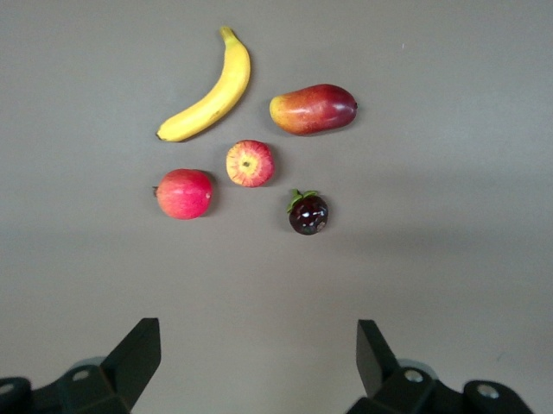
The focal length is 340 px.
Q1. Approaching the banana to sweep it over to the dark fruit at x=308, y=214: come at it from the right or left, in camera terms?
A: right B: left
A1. B: left

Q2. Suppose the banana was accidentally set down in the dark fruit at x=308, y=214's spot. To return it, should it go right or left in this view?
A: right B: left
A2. B: left

